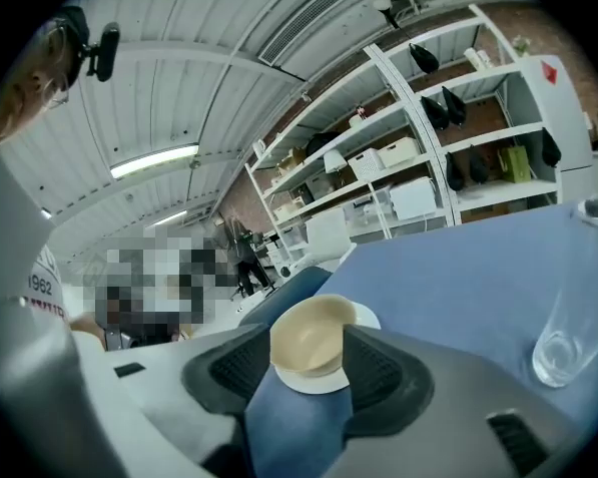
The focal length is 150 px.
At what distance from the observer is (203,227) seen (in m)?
4.567

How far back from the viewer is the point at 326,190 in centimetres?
148.9

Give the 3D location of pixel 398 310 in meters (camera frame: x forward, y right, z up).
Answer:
(0.179, 0.143, -0.102)

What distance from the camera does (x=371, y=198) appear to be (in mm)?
1087

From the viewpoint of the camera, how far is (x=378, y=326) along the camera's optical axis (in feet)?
0.519

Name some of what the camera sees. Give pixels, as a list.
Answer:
- bowl (308, 335)

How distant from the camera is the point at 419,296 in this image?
17.9 centimetres

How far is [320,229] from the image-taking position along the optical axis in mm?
1374

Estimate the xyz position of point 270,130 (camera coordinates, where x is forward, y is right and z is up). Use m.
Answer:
(2.218, -0.475, 1.800)

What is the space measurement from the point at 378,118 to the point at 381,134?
57.3 centimetres

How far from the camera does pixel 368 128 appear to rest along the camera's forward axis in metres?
1.010

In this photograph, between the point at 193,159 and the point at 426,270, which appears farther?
the point at 193,159

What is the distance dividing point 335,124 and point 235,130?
173.6 cm

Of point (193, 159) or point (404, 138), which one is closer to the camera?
point (404, 138)

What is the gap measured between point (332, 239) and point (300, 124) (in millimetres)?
1194

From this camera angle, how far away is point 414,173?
4.113ft

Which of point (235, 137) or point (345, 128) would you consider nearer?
point (345, 128)

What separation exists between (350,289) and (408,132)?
1.758 meters
